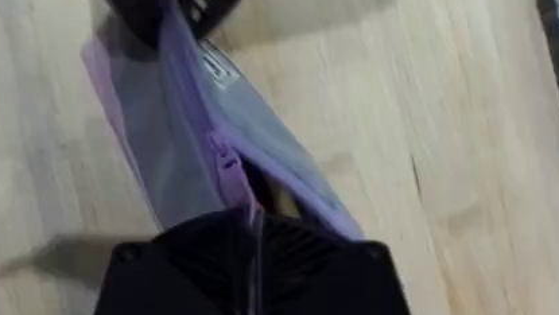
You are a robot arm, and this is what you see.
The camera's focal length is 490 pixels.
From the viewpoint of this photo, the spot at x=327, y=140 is 34.4 cm away.
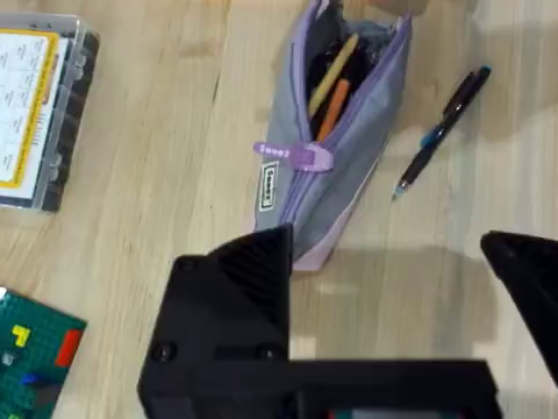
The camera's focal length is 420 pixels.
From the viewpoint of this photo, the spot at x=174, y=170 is 41.7 cm away.
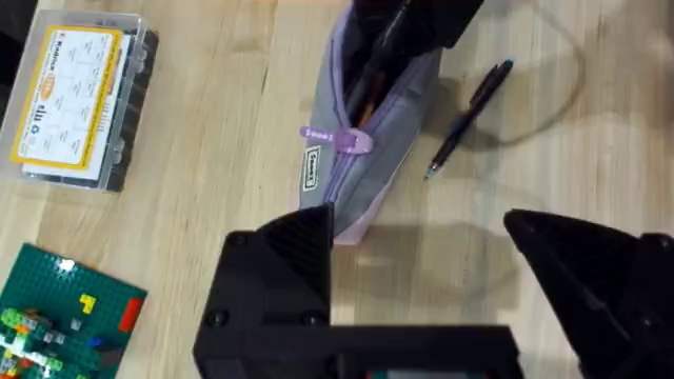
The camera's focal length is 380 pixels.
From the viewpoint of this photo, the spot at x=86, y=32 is 42.1 cm away.
